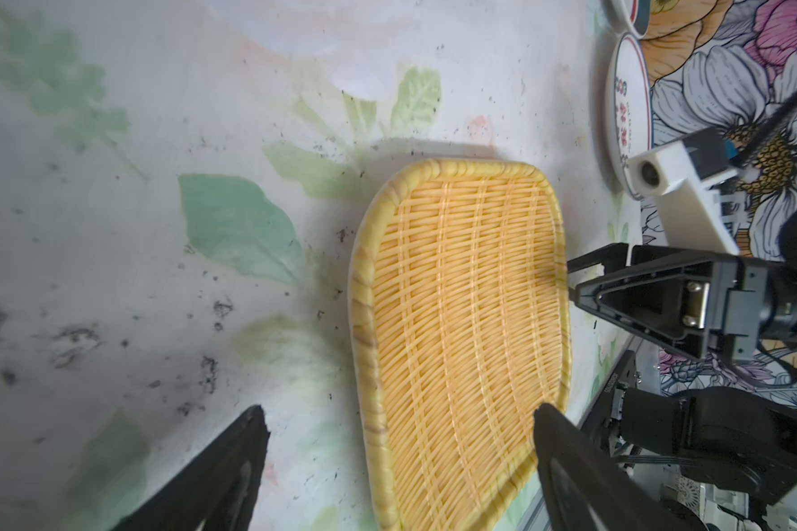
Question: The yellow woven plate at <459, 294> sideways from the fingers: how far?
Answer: 34 mm to the right, approximately.

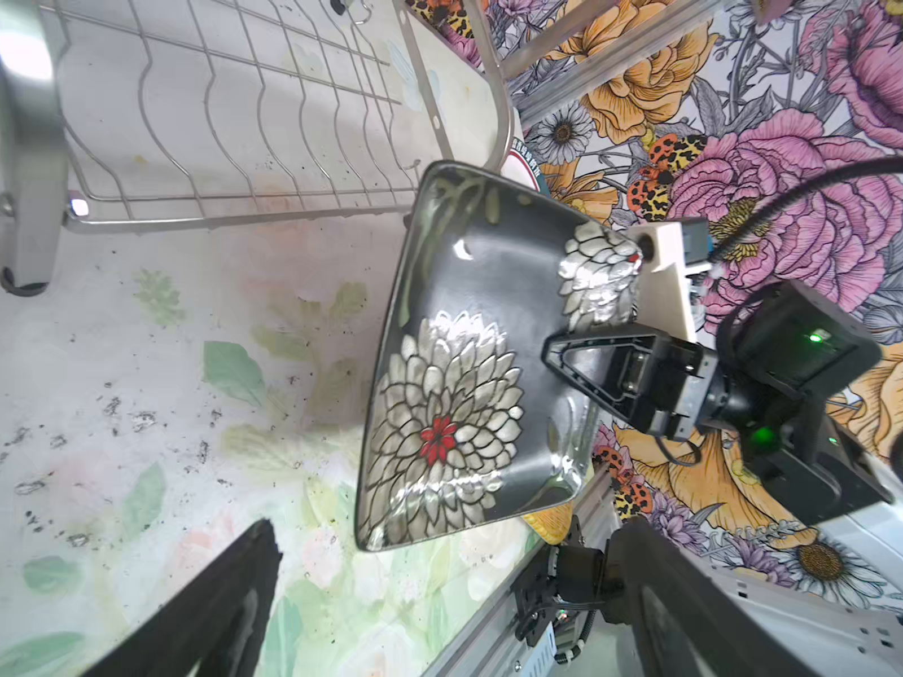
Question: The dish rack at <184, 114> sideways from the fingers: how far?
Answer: 187 mm to the left, approximately.

